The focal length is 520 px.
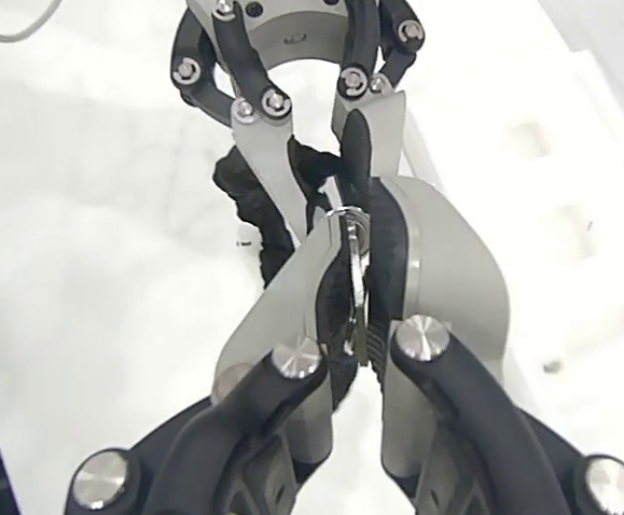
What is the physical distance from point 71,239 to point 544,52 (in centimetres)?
47.6

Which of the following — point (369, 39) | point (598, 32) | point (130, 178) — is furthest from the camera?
point (598, 32)

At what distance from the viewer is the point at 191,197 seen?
1.448ft

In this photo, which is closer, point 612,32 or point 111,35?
point 111,35

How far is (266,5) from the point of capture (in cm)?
17.1

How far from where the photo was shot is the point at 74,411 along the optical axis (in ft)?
1.312

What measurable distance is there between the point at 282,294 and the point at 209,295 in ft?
1.076

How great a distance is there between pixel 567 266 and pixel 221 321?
0.293 m

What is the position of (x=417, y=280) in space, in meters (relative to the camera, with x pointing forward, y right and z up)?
(0.097, 0.019, -0.004)

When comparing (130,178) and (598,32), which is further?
(598,32)

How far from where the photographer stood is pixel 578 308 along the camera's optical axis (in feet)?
1.354

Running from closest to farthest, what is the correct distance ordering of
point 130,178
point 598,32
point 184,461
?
point 184,461 → point 130,178 → point 598,32

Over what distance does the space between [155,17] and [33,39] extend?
0.344 ft

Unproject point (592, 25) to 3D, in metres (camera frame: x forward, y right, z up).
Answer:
(1.251, 0.748, 0.628)

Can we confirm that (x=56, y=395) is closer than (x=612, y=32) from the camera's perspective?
Yes

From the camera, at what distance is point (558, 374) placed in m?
0.397

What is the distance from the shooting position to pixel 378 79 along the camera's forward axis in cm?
16.9

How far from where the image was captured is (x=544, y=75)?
45.1 centimetres

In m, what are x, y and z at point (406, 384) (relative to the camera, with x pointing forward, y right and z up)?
(0.081, 0.014, -0.020)

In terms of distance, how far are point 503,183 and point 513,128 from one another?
58 mm

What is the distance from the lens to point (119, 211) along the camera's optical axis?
0.434 metres

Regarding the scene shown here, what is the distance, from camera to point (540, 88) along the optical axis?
450 millimetres

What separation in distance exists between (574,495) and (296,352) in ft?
0.153
